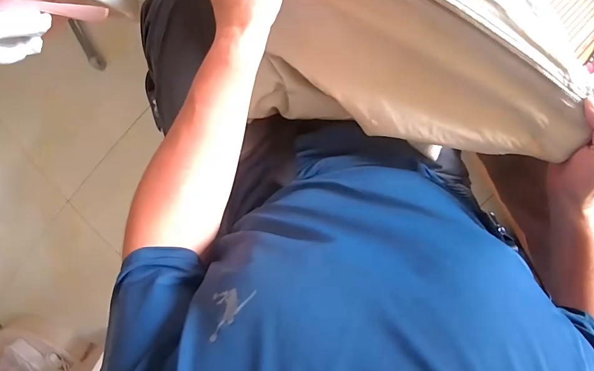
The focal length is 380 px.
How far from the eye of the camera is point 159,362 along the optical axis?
8.49 inches

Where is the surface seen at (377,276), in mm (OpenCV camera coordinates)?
(51, 58, 235)

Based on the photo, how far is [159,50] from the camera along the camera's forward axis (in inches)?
17.83

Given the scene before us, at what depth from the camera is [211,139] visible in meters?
0.331

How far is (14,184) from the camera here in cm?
92.8

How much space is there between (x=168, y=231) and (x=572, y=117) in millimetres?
396

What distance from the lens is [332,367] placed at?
0.598ft

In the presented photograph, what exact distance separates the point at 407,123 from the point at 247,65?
16.8cm

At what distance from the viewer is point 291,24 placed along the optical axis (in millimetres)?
404

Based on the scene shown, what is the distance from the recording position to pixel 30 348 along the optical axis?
3.093 ft

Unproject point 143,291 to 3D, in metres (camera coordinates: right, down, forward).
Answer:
(-0.121, 0.086, 0.281)

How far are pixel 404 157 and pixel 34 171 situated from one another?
1.003 m

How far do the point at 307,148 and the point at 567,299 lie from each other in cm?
36.5

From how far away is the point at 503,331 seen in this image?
190mm

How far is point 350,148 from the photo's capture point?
443 millimetres

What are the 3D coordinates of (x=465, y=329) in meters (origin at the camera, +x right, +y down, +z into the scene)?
(0.096, 0.082, 0.191)

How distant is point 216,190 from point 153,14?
271 millimetres
